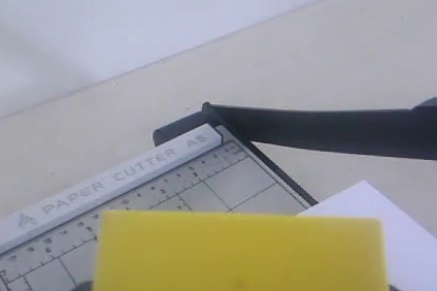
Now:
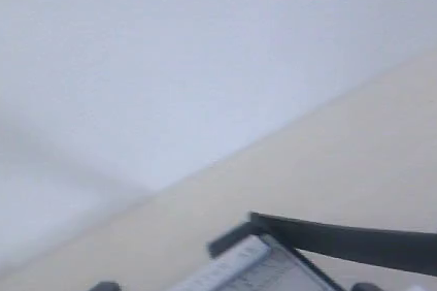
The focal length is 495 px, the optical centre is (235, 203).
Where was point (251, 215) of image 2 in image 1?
[204, 105]
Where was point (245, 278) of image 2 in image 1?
[192, 166]
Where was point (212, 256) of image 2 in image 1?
[158, 144]
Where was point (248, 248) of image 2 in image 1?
[199, 135]
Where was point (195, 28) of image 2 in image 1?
out of view
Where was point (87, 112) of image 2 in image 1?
out of view
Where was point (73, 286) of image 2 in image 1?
out of view
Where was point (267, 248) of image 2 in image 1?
[219, 137]
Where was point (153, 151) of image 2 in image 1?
[95, 27]
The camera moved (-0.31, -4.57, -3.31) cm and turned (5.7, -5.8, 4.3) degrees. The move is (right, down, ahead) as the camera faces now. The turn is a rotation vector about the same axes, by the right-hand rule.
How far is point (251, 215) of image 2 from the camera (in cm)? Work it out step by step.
Match in image 1: (204, 105)
Lens distortion: small
With the camera's turn undone = (204, 105) rotated by (-5.7, 5.8, -4.3) degrees = (249, 156)
Disparity in y = 156 - 215 = -59 px
Pixels from centre = 156 - 203 = -47 px
Depth = (focal length * move down - pixels from centre * move ahead) / disparity = (495 * (-4.57) - (-47) * (-3.31)) / (-59) = (-2262.15 - 155.57) / (-59) = -2417.72 / (-59) = 41.0 cm
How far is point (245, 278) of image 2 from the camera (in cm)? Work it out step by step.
Match in image 1: (192, 166)
Lens distortion: small
With the camera's turn undone = (192, 166) rotated by (-5.7, 5.8, -4.3) degrees = (241, 217)
Disparity in y = 217 - 278 = -61 px
Pixels from centre = 217 - 203 = 14 px
Depth = (focal length * move down - pixels from centre * move ahead) / disparity = (495 * (-4.57) - 14 * (-3.31)) / (-61) = (-2262.15 - (-46.34)) / (-61) = -2215.81 / (-61) = 36.3 cm
